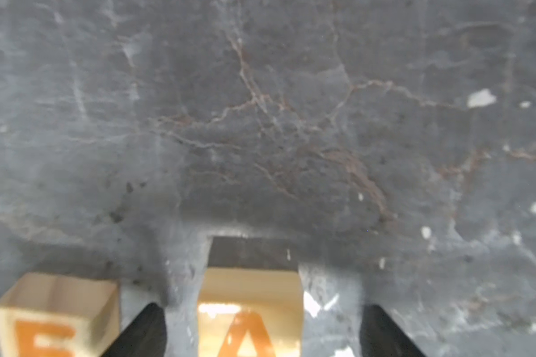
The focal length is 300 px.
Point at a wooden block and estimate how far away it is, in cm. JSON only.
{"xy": [251, 294], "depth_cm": 8.6}
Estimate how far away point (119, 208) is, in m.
0.089
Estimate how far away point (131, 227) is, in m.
0.091
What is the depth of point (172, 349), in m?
0.105
